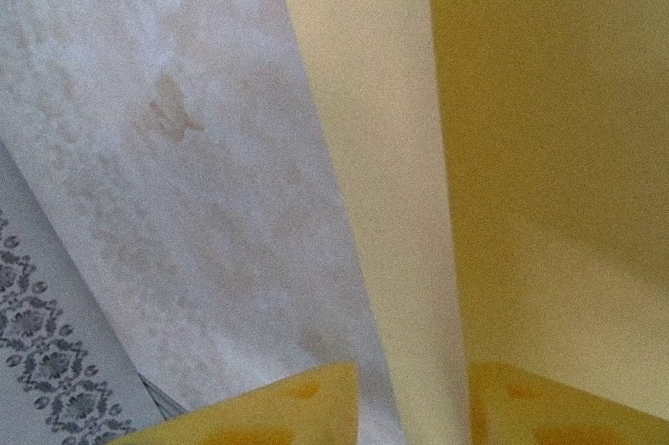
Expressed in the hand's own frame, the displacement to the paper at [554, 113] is 24 millimetres to the right, 41 millimetres up and 21 millimetres forward.
